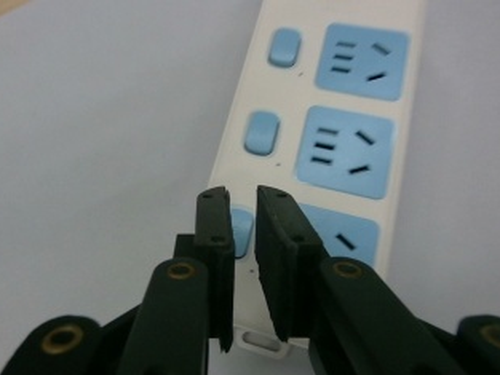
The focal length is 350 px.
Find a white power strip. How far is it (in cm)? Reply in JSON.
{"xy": [238, 96], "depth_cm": 14.7}
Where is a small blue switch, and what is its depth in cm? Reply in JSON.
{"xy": [242, 232], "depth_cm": 13.1}
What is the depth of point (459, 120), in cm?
16.4
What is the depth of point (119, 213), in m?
0.171
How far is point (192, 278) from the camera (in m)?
0.069
